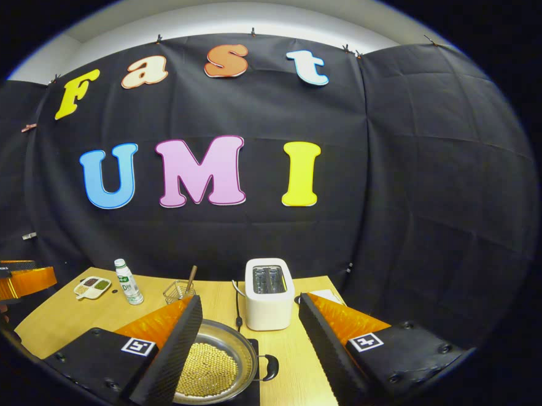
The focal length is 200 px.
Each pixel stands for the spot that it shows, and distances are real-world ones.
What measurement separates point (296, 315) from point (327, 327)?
53.4 cm

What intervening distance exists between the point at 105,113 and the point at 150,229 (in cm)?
68.9

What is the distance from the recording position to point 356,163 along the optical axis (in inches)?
34.93

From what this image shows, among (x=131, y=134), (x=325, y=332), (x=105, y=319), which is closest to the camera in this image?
(x=325, y=332)

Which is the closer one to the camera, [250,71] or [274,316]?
[274,316]

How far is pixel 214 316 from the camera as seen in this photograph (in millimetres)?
504

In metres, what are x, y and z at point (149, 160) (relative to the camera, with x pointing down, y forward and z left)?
(-0.214, 0.704, 0.509)

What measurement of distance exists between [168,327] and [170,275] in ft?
3.000

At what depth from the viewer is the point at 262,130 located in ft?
2.543

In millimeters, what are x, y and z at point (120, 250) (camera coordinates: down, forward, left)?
(263, 736, 734)

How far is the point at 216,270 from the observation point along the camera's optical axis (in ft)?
2.761

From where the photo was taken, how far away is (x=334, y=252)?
955mm

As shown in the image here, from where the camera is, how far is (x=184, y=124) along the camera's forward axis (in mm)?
708

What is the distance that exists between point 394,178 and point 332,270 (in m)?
0.621

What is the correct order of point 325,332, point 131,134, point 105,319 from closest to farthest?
point 325,332
point 105,319
point 131,134

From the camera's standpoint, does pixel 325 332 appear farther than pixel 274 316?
No

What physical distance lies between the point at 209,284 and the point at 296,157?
69.7 cm

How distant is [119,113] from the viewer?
0.618m

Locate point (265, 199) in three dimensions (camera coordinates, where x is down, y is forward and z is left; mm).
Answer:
(-16, 828, 23)

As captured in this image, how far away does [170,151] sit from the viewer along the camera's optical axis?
2.351 ft

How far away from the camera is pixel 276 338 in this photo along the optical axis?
41.8cm

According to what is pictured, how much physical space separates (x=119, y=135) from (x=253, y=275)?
0.865 meters
